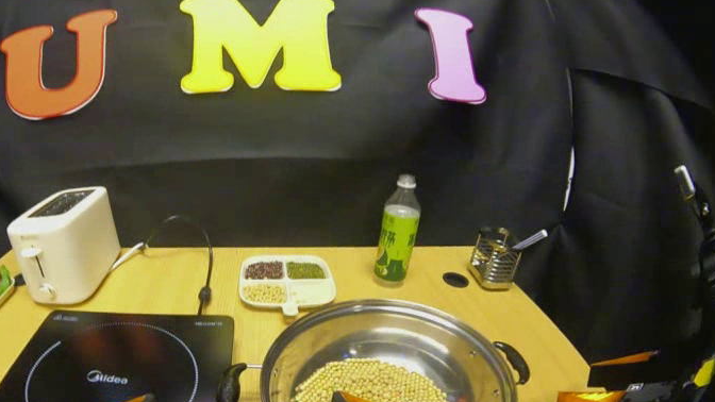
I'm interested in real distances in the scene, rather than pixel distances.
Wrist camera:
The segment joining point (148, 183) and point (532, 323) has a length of 808 mm.
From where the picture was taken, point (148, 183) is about 626 mm away.
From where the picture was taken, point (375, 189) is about 802 mm away.
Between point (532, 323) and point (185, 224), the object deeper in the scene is point (185, 224).
